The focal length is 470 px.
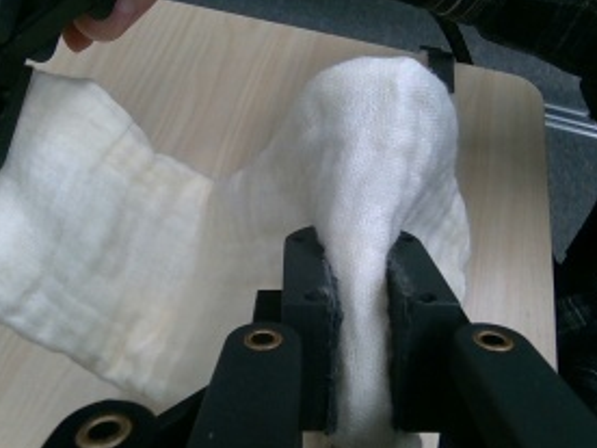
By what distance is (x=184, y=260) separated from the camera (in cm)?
16.0

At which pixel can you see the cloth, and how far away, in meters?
(368, 245), 0.093 meters

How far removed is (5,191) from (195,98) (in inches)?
8.62

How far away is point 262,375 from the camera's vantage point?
6.2cm

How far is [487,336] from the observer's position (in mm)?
71

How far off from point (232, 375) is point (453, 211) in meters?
0.087

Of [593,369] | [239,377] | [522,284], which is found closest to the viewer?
[239,377]

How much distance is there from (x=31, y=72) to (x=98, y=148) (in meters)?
0.028

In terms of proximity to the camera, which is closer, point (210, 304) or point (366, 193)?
point (366, 193)

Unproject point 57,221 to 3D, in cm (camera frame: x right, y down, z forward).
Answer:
(-7.5, -0.1, 14.6)

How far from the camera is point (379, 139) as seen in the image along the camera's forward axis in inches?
4.04

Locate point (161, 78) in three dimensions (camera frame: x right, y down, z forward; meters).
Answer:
(-0.102, -0.107, 0.353)

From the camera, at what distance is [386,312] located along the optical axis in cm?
8.7

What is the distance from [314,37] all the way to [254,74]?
66mm

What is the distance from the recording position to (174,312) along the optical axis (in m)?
0.156

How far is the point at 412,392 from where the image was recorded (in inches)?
3.08

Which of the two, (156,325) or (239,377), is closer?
(239,377)

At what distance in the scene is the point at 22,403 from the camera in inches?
9.10
